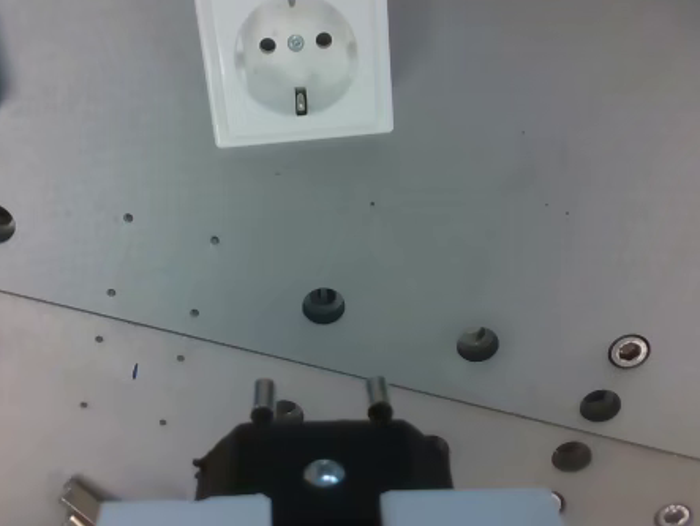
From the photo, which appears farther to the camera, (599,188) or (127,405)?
(127,405)

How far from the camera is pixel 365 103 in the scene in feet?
1.04

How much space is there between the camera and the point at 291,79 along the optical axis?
1.075 feet

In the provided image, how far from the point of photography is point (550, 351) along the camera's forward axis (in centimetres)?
42.6

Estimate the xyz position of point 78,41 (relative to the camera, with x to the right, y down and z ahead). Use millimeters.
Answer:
(-101, -82, 352)

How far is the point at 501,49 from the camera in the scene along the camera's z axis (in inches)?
14.24

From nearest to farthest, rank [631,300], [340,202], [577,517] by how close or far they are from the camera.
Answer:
1. [340,202]
2. [631,300]
3. [577,517]

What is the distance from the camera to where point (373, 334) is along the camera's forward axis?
0.42m

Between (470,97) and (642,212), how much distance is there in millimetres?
89

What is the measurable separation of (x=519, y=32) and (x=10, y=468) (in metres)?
0.30

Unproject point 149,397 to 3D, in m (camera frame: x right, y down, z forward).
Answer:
(-0.090, 0.061, 0.427)

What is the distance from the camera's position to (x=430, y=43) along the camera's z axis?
1.178 ft

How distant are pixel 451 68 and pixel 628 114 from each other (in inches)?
2.83

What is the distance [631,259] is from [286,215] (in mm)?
145

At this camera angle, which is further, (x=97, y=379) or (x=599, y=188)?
(x=97, y=379)

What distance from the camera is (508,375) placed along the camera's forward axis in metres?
0.43

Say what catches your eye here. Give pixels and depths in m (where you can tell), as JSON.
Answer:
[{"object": "black plug", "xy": [323, 460]}, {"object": "grey plate", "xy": [552, 157], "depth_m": 0.383}]

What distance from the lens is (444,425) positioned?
443 mm
